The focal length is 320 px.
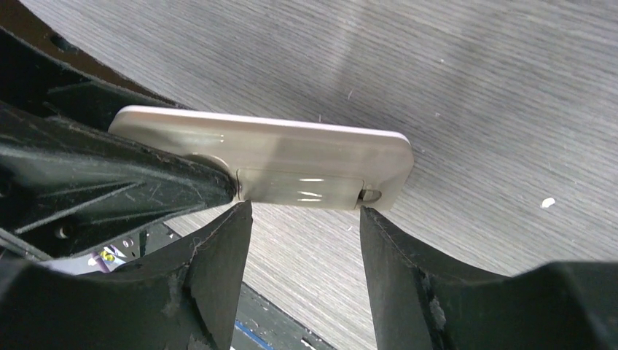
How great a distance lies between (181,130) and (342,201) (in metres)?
0.077

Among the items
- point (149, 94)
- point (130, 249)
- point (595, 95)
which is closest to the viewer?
point (595, 95)

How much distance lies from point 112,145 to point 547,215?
0.599 ft

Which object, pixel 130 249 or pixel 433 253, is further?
pixel 130 249

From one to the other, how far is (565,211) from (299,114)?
13.5 cm

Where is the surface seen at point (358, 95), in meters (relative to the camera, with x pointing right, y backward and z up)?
(0.024, -0.158, 0.040)

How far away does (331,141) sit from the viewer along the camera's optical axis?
132mm

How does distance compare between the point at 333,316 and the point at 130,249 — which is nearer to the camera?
the point at 333,316

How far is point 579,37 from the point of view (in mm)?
111

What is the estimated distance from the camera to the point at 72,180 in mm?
119

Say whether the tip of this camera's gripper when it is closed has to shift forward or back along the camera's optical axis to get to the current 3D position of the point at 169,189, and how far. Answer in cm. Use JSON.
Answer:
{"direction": "back", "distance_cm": 1.9}

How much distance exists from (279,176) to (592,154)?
4.98 inches

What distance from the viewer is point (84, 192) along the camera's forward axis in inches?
4.88

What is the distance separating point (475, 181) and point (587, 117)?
0.047 meters

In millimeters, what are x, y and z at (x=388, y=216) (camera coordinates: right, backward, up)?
(44, -179, -23)

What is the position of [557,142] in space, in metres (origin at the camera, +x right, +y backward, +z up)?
(0.100, -0.127, 0.014)

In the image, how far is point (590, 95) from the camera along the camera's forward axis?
0.380 feet

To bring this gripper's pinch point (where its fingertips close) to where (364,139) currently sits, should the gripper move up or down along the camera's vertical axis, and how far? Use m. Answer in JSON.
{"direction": "up", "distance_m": 0.032}

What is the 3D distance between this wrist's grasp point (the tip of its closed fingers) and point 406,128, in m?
0.064

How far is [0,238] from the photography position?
4.64 inches

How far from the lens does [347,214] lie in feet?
0.632

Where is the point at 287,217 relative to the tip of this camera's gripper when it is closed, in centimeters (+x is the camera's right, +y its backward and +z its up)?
(-1.3, -6.9, -1.2)

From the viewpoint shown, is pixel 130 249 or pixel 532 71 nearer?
pixel 532 71

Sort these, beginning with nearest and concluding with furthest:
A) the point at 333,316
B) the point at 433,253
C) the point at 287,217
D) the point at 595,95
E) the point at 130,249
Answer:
the point at 433,253
the point at 595,95
the point at 287,217
the point at 333,316
the point at 130,249

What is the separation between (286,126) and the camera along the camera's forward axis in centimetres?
13.3

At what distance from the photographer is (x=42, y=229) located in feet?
0.413
